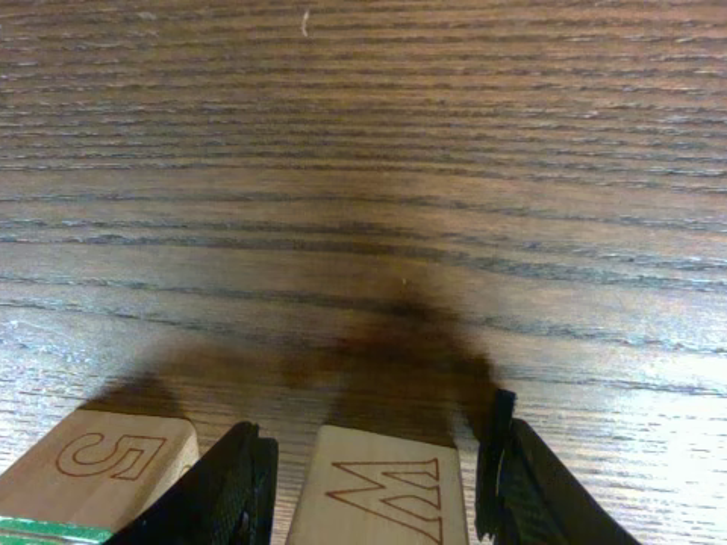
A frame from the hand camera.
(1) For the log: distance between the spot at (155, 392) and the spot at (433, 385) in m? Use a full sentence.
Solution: From the spot at (155, 392) to the spot at (433, 385) it is 0.060 m.
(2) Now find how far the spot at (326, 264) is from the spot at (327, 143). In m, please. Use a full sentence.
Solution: The segment joining the spot at (327, 143) and the spot at (326, 264) has a length of 0.022 m.
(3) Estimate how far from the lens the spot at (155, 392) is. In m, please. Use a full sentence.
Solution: Seen from the camera, the spot at (155, 392) lies at a depth of 0.105 m.
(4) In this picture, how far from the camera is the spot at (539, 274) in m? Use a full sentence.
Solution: Measured from the camera, the spot at (539, 274) is 0.088 m away.
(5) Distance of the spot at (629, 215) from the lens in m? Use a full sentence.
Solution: Looking through the camera, the spot at (629, 215) is about 0.083 m away.
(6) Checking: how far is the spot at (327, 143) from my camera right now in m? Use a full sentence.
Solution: In this image, the depth of the spot at (327, 143) is roughly 0.085 m.
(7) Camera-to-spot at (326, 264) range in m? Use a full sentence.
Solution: The distance between the lens and the spot at (326, 264) is 0.091 m.
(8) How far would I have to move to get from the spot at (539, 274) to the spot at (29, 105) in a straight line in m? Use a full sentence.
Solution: The distance from the spot at (539, 274) to the spot at (29, 105) is 0.097 m.
